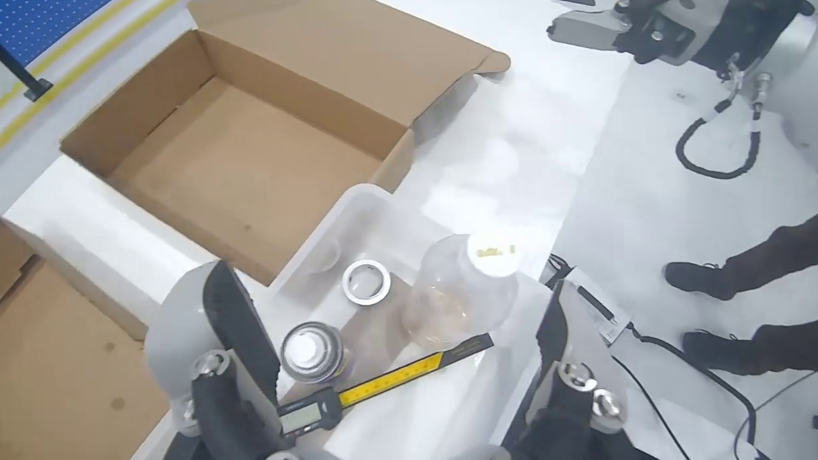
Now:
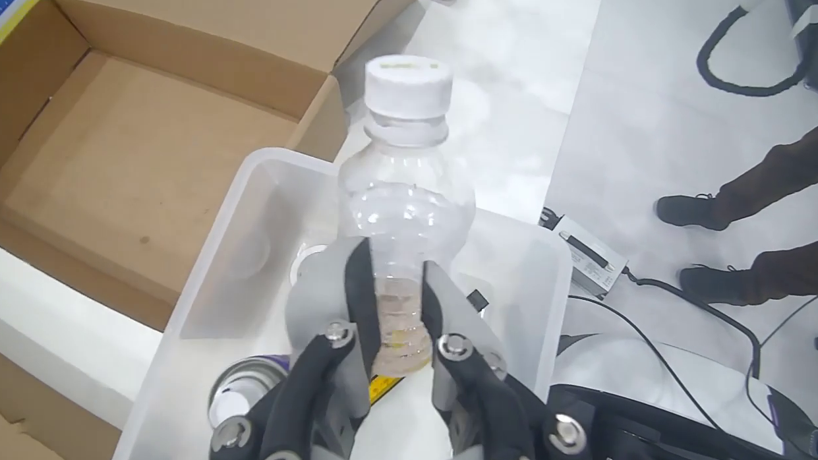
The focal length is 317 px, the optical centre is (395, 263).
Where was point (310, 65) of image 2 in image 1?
[394, 119]
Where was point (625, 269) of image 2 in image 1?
[630, 325]
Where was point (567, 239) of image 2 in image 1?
[577, 289]
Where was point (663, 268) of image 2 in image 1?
[667, 329]
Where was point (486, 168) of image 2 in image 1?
[513, 210]
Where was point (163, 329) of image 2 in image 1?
[268, 288]
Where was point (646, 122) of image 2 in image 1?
[661, 191]
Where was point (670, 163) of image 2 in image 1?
[681, 231]
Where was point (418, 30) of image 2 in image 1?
[471, 99]
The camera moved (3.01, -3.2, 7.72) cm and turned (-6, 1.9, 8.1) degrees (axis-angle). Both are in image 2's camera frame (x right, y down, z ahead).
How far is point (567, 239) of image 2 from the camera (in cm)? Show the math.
Match in image 1: (577, 289)
Lens distortion: small
Without the rotation = (577, 289) rotated by (6, -1.9, -8.1) degrees = (563, 231)
Parallax in y = 231 - 239 = -8 px, too small to triangulate
Estimated depth: about 95.9 cm
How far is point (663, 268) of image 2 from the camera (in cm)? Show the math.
Match in image 1: (667, 329)
Lens distortion: too large to triangulate
Estimated depth: about 97.6 cm
